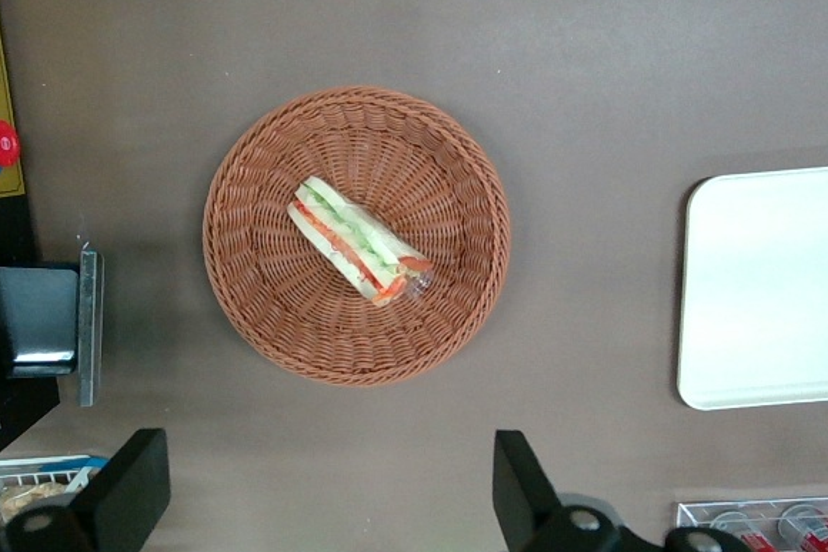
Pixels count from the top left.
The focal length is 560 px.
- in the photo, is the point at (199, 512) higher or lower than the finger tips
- lower
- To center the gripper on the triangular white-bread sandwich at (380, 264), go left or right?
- right
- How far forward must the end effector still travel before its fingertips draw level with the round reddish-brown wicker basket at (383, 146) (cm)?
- 40.6 cm
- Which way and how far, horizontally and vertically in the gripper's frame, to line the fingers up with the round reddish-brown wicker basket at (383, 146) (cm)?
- right by 2.1 cm and up by 10.0 cm
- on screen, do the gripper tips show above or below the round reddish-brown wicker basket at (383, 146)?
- below
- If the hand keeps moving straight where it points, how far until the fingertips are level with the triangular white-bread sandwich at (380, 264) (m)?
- 0.308 m
